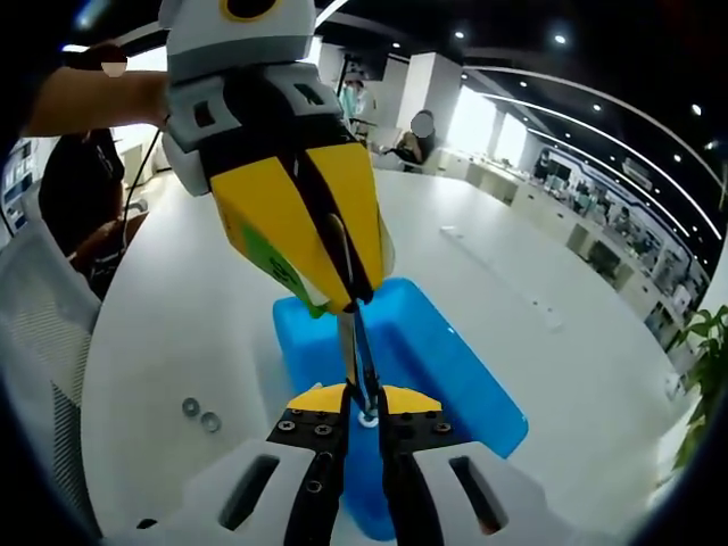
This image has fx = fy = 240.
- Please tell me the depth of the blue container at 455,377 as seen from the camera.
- It's about 16.8 centimetres away.
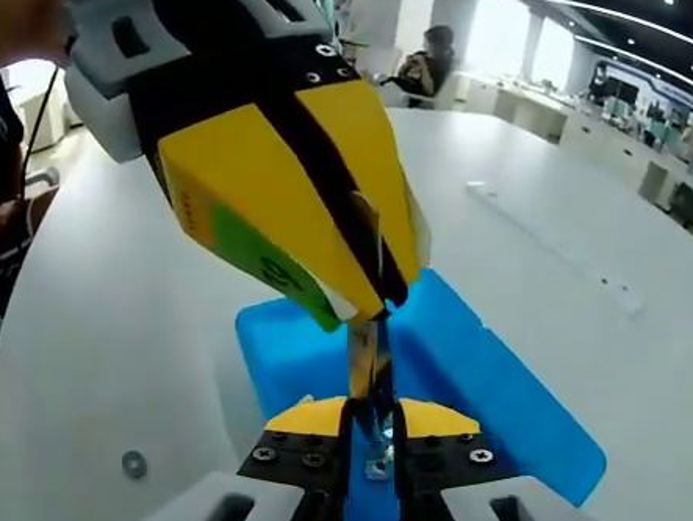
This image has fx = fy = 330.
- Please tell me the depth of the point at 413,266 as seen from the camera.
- It's about 6.3 centimetres away.
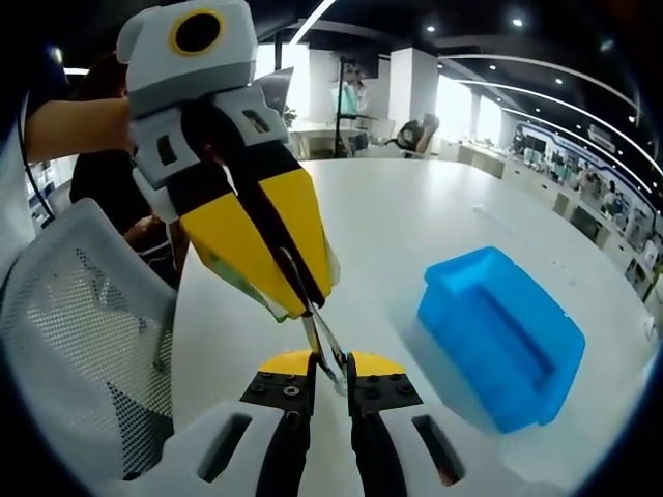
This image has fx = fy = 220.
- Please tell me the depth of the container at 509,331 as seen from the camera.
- It's about 16.6 centimetres away.
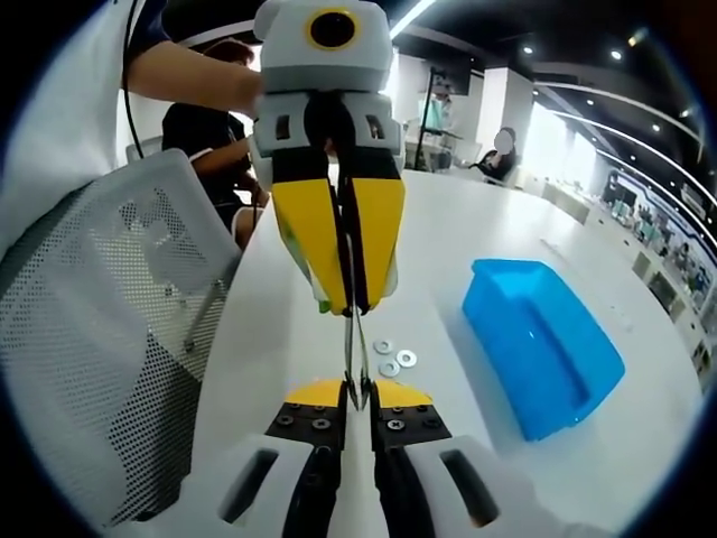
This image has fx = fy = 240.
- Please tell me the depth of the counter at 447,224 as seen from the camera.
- It's about 39.1 centimetres away.
